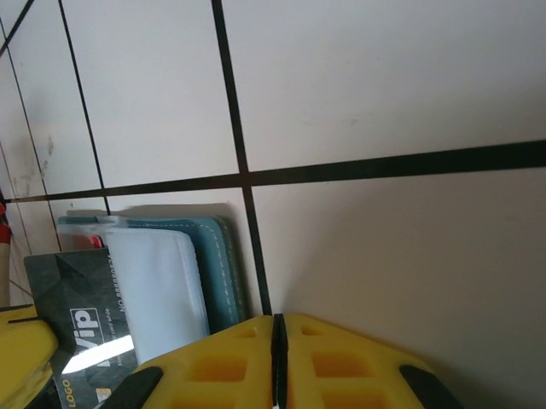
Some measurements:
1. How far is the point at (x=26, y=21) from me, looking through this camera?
Somewhere near 17.9 centimeters.
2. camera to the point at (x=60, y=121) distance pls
That's 17.9 centimeters.
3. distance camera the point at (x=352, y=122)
Approximately 6.7 centimeters.
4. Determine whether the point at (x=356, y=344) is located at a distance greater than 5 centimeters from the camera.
Yes
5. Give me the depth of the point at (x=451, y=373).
It's roughly 6.5 centimeters from the lens.
